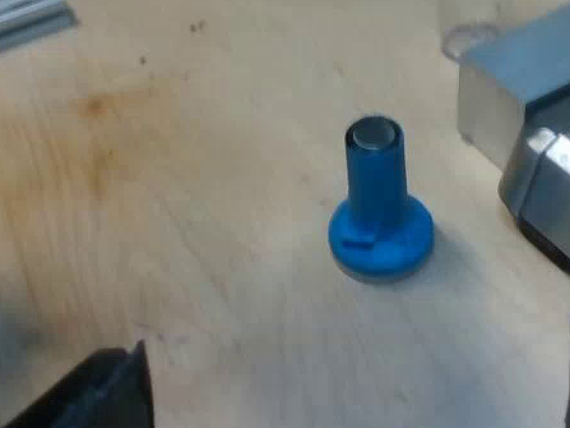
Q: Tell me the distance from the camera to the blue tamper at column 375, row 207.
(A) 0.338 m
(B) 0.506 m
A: (A) 0.338 m
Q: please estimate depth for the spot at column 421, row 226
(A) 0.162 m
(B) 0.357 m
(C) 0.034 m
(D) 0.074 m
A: (B) 0.357 m
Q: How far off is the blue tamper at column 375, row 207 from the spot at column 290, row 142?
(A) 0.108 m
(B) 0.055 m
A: (A) 0.108 m
